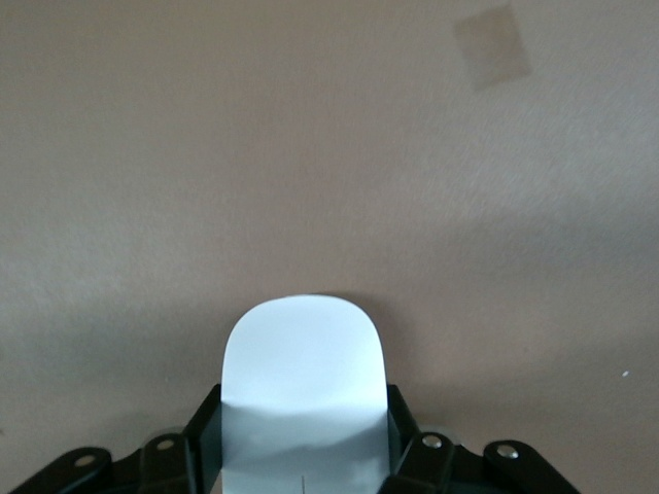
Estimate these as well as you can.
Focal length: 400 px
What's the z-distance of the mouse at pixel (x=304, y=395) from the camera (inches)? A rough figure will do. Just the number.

6

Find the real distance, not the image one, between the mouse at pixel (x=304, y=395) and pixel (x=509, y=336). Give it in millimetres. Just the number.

80

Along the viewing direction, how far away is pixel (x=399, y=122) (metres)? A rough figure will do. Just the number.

0.15

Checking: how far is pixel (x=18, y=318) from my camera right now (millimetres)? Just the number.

160

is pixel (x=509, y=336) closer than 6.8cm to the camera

No.

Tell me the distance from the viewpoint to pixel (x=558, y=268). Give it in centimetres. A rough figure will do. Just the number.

15

